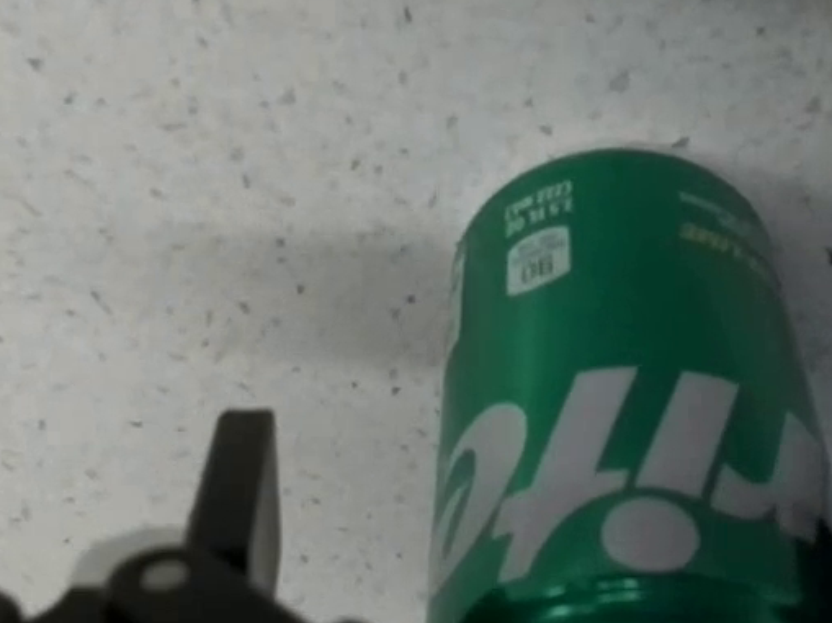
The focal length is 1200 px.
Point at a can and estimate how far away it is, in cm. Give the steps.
Pixel: (623, 345)
Endpoints: (437, 451), (818, 416)
Span in pixels = √((818 - 437)² + (451 - 416)²) = 383 px
True span ≈ 5.3 cm
Depth = focal length × true span / span in pixels = 1200 × 5.3 / 383 = 16.6 cm
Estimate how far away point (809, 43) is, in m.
0.182
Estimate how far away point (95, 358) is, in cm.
24.2
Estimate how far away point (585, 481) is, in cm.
14.9
